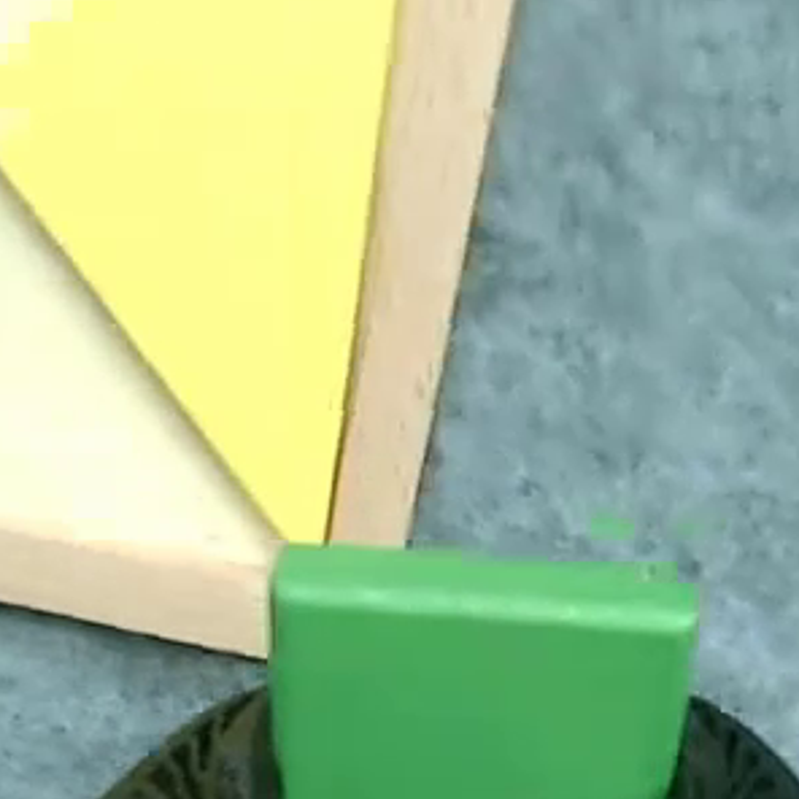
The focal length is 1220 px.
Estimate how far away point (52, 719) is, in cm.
17.0
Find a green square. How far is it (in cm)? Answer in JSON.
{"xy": [476, 724], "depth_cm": 10.9}
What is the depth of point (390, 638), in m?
0.106
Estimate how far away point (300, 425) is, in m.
0.151
